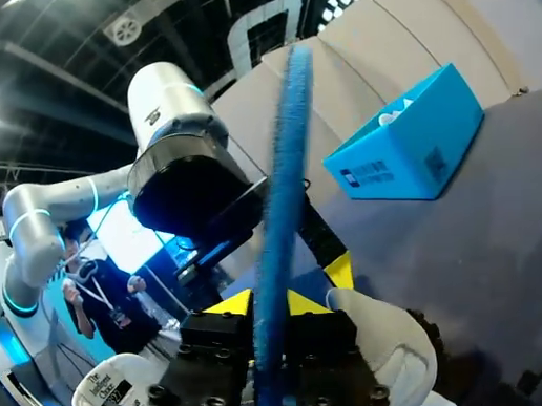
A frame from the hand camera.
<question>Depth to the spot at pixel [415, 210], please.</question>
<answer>30.9 centimeters.</answer>
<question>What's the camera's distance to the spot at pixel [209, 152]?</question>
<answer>13.0 centimeters.</answer>
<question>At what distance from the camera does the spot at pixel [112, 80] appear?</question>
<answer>324.2 centimeters.</answer>
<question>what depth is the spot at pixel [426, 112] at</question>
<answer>27.1 centimeters.</answer>
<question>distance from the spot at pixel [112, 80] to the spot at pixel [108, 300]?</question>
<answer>460.1 centimeters.</answer>
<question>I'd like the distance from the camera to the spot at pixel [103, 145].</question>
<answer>441.1 centimeters.</answer>
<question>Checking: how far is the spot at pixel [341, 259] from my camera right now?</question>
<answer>13.4 centimeters.</answer>
